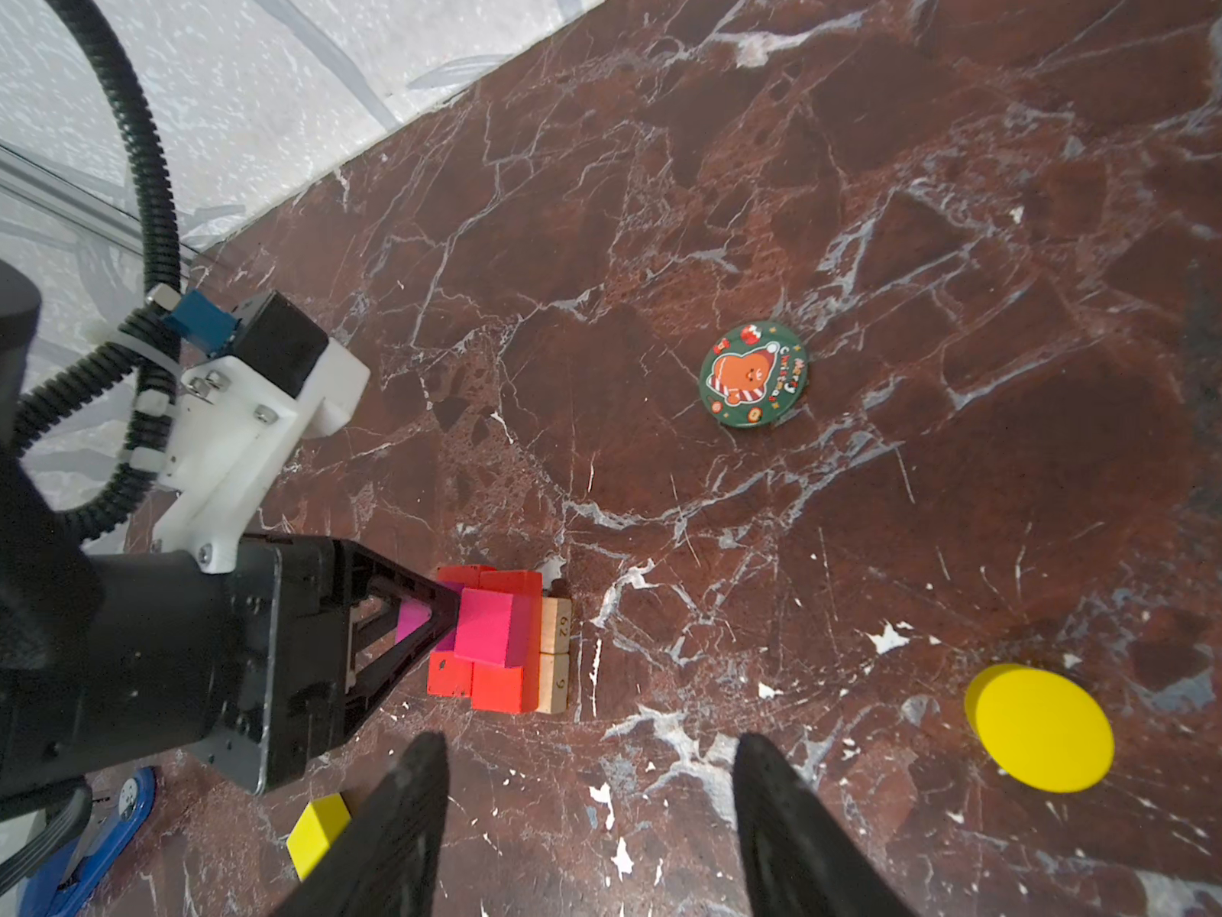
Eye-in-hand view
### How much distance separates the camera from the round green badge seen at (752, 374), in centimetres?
About 23.8 centimetres.

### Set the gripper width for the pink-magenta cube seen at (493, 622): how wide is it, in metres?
About 0.032 metres.

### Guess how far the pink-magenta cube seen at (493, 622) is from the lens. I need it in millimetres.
About 234 millimetres.

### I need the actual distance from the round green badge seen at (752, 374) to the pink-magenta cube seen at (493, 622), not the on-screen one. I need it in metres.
About 0.159 metres.

